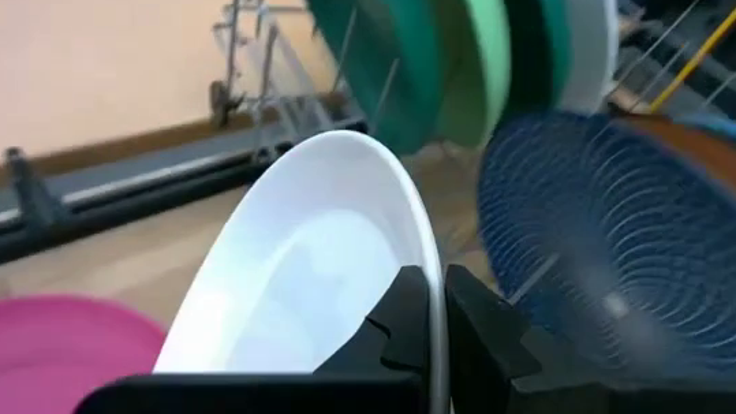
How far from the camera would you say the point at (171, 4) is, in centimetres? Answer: 57.1 centimetres
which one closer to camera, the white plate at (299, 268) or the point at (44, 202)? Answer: The white plate at (299, 268)
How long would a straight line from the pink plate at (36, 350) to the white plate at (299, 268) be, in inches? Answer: 7.3 inches
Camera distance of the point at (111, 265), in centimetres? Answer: 31.7 centimetres
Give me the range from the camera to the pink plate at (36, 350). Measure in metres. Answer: 0.260 metres
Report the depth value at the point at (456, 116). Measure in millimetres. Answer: 342 millimetres
